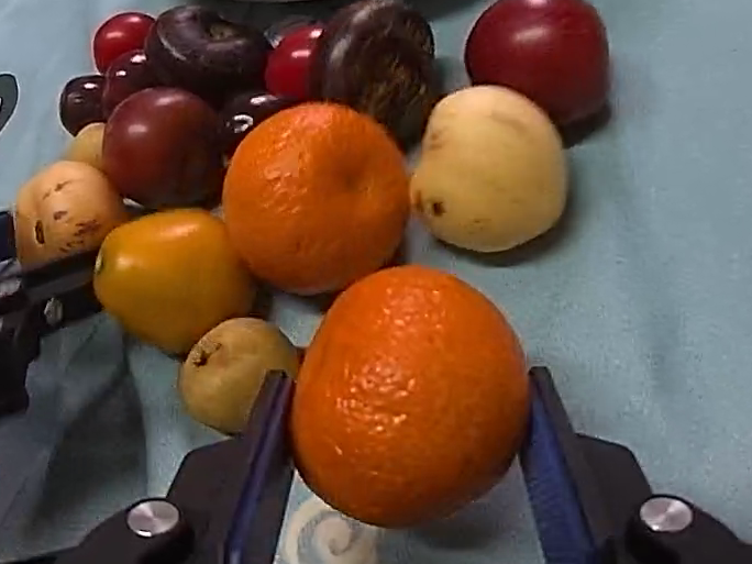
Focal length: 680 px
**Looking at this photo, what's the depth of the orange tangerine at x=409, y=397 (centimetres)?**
9.6 centimetres

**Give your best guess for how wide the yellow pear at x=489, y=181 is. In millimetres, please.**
36 millimetres

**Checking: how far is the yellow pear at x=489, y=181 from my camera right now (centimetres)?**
14.8 centimetres

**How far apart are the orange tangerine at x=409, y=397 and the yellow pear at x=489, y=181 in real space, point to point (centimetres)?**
6.4 centimetres

